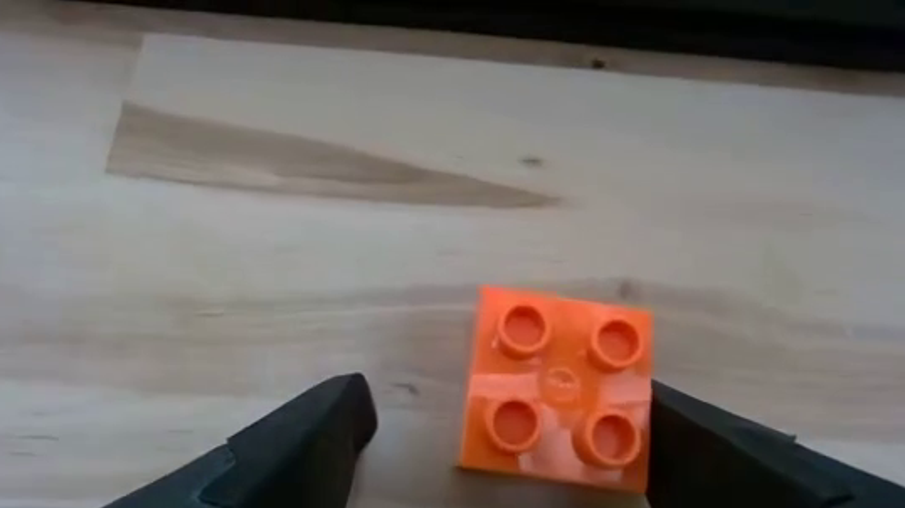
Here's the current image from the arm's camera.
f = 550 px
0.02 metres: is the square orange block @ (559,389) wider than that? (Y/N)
Y
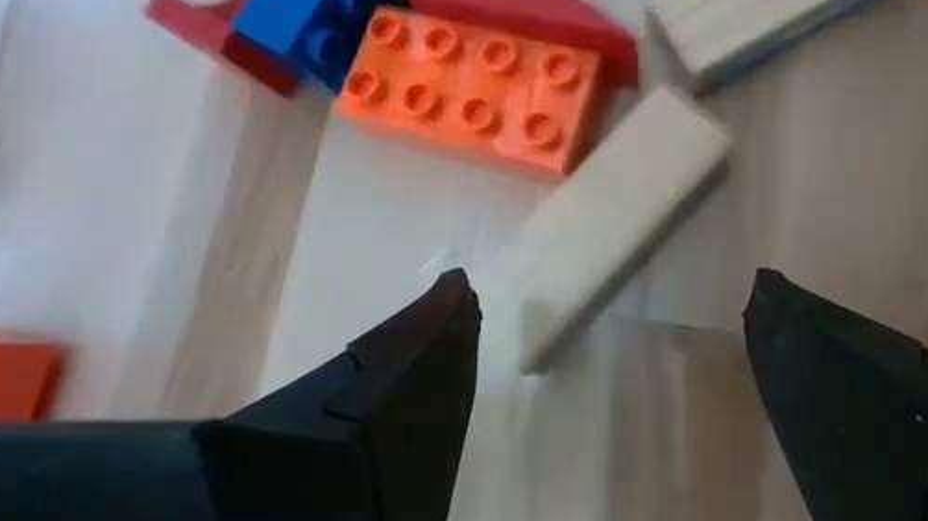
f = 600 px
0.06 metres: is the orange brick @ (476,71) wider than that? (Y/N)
N
